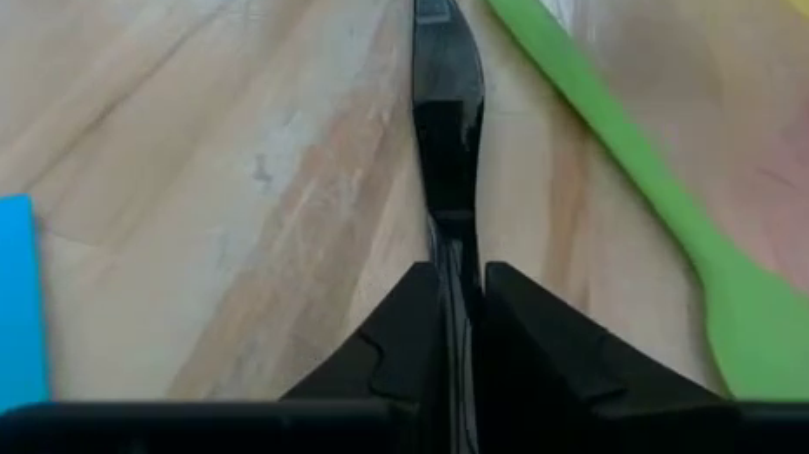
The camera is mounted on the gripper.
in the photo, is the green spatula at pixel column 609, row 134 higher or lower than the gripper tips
higher

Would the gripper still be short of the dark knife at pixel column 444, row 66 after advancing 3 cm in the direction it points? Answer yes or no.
yes

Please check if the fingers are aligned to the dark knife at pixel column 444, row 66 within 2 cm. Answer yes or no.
no

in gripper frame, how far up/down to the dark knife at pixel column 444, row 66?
3 cm up

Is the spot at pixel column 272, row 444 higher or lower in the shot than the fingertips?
lower

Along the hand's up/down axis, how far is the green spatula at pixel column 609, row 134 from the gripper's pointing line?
2 cm up

